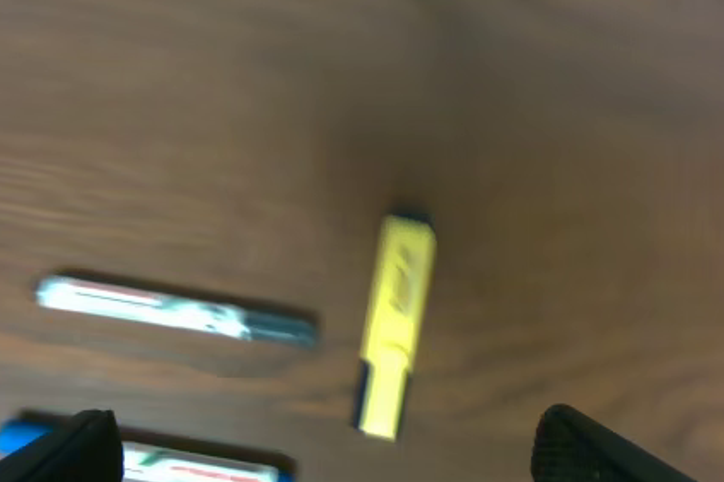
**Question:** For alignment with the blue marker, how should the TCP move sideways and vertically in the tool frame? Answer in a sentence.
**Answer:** To line the gripper up with the blue marker, it should move 1.3 inches to the left and 5.3 inches down.

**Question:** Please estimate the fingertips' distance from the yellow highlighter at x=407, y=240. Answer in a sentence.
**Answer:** From the end effector fingertips to the yellow highlighter it is 8.1 inches.

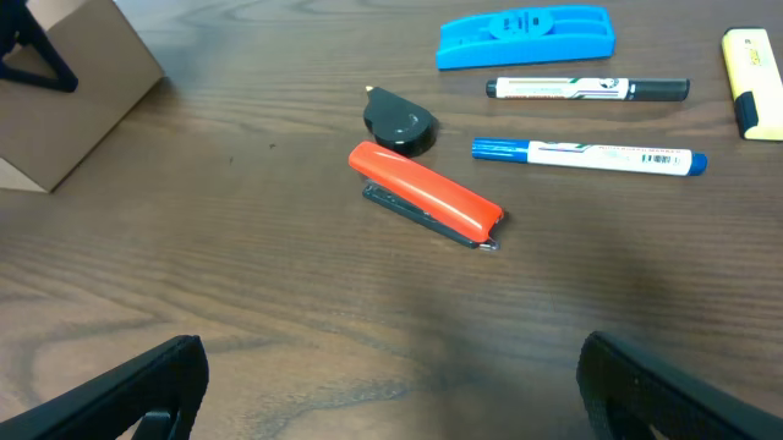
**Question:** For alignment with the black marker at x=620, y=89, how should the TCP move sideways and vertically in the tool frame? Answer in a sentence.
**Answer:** To line the gripper up with the black marker at x=620, y=89, it should move 6.6 inches to the right and 1.5 inches up.

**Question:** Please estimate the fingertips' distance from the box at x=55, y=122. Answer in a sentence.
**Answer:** From the end effector fingertips to the box it is 16.7 inches.

